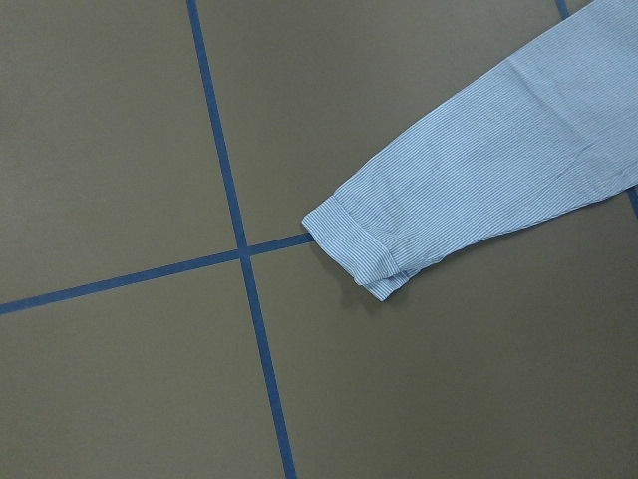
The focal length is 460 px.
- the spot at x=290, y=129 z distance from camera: 19.2 in
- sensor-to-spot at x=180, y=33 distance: 20.1 in
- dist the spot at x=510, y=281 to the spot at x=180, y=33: 17.2 in
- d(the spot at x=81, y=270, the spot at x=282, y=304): 8.0 in
